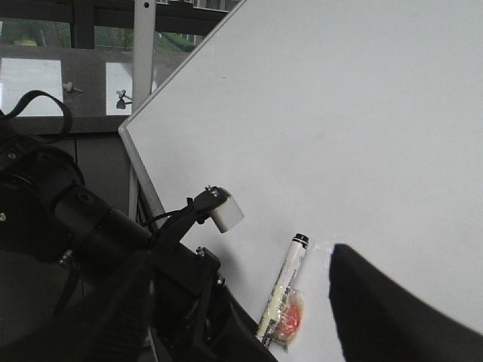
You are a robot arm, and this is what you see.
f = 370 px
Tell me how much farther the gripper must advance to line up with the marker. No need to be exact.
Answer: 17 centimetres
Which way is the marker from the gripper, left or right?
Answer: Right
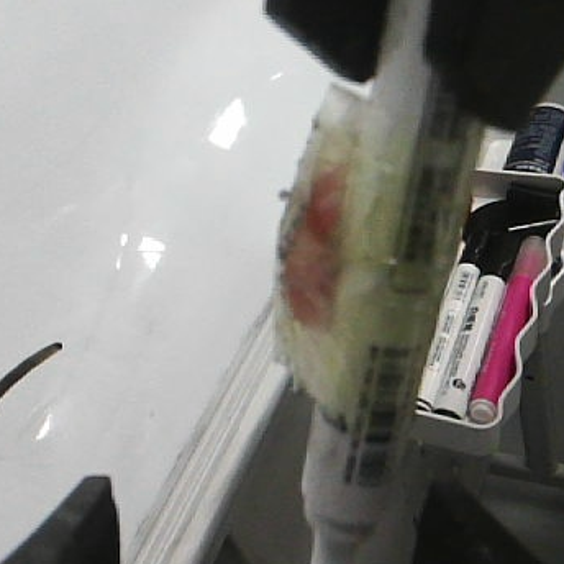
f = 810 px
Tell me how much farther the gripper must advance to line up with the pink marker. No need to be exact.
Answer: 33 centimetres
Which way is the pink marker from the gripper, left or right?
Answer: Right
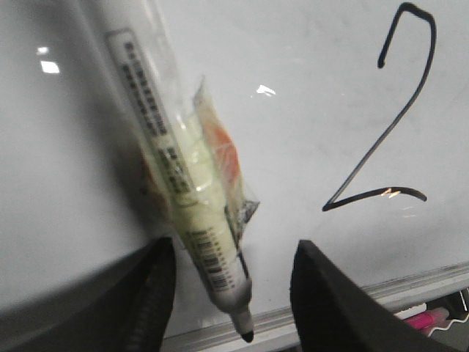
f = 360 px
Tell me how much farther the gripper must advance to line up with the pink marker. No need to be exact.
Answer: 25 centimetres
Which way is the pink marker from the gripper, left or right?
Answer: Right
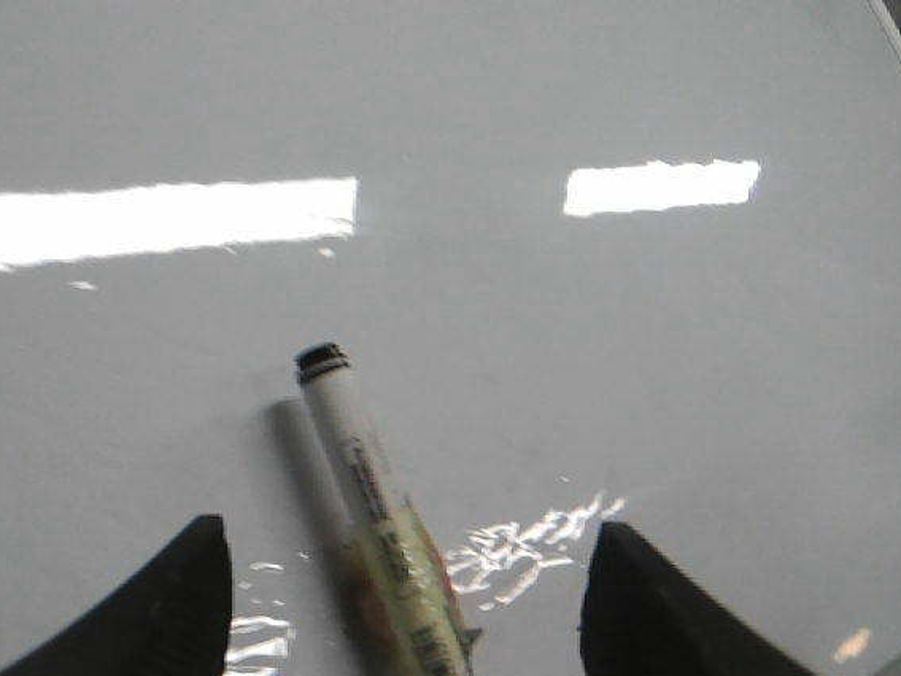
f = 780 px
Tell me how much farther the gripper must advance to line up with the marker. No need to be exact.
Answer: 7 centimetres
